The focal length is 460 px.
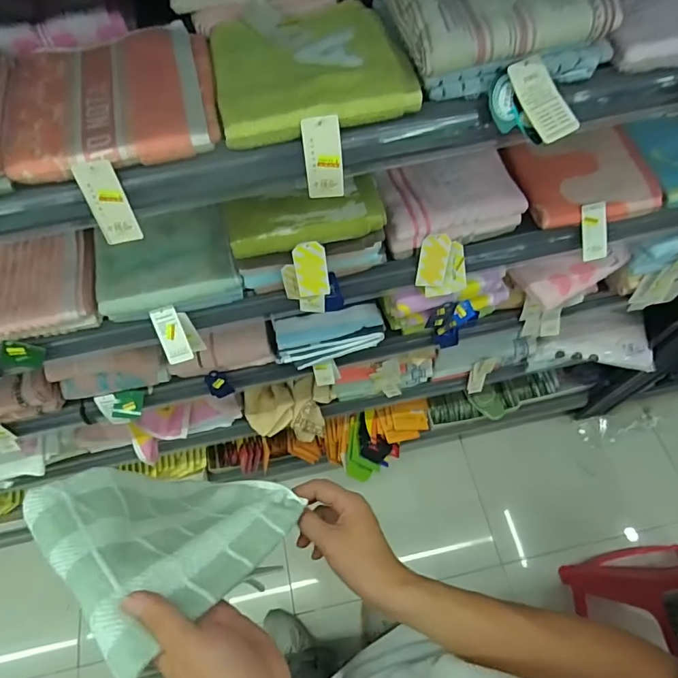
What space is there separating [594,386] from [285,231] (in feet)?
4.13

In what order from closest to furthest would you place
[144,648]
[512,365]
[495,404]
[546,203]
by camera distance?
[144,648] → [546,203] → [512,365] → [495,404]

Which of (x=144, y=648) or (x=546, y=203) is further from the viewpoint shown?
(x=546, y=203)

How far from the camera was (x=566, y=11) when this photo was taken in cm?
41.2

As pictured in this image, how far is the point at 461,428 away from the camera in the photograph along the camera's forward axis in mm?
1524

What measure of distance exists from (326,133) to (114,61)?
23.2cm

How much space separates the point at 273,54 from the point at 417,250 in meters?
0.31

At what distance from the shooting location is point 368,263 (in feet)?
2.10

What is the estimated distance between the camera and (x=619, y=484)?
1564mm

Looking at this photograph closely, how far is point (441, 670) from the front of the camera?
1.284 ft

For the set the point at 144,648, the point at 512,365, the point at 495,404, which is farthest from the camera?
the point at 495,404

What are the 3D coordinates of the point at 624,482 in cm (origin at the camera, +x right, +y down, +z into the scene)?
(96.5, 48.4, 156.2)

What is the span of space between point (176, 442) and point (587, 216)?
3.187 ft

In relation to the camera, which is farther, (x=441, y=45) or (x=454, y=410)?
(x=454, y=410)

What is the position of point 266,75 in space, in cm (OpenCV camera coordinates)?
(-6.8, -24.8, 43.5)

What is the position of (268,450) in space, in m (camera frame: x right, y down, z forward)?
(-0.191, 0.302, 1.253)

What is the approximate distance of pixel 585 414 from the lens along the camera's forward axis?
1571 mm

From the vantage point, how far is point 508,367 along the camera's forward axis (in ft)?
3.88

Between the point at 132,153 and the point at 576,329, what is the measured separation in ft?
3.31

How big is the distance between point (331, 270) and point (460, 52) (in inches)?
11.85

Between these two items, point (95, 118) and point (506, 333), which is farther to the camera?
point (506, 333)

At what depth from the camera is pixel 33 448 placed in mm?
1021

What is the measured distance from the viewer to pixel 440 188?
61.9cm
